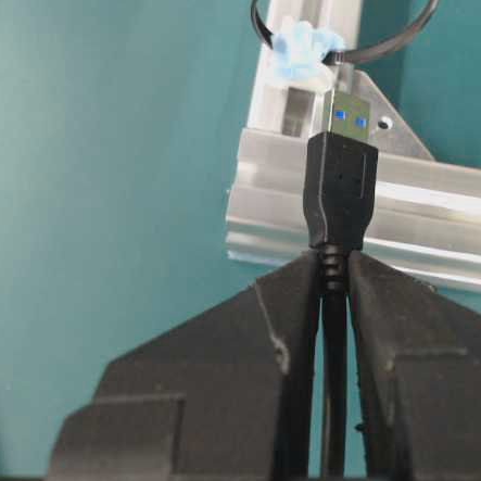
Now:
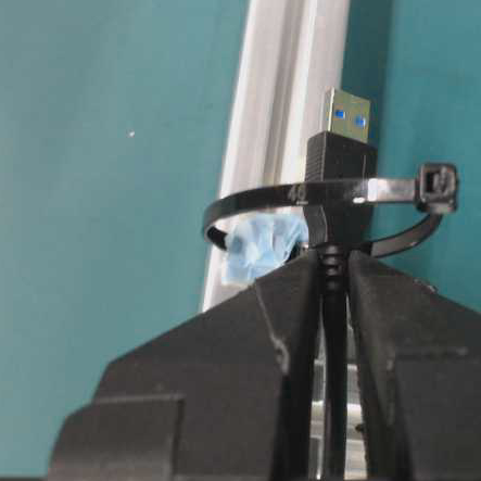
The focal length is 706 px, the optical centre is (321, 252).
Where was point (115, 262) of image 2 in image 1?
[180, 90]
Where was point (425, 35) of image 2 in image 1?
out of view
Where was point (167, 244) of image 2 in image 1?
[224, 78]
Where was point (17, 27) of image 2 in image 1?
out of view
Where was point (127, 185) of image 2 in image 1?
[191, 31]
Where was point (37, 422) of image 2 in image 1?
[114, 210]
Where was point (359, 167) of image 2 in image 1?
on the gripper
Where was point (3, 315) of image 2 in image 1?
[87, 127]
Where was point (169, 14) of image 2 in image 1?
out of view
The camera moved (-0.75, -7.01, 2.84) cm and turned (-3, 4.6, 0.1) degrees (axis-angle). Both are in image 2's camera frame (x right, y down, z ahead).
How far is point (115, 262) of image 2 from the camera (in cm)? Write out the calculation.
Match in image 1: (180, 90)
Lens distortion: small
With the camera's turn undone = (180, 90) rotated by (3, -4.6, -0.1) degrees = (117, 47)
Disparity in y = 47 - 262 = -215 px
Pixels from centre = 47 - 252 = -205 px
Depth = (focal length * move down - pixels from centre * move ahead) / disparity = (706 * (-7.01) - (-205) * 2.84) / (-215) = (-4949.06 - (-582.2)) / (-215) = -4366.86 / (-215) = 20.3 cm
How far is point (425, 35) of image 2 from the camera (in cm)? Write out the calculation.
Match in image 1: out of view, so can't triangulate
Estimated depth: about 24.9 cm
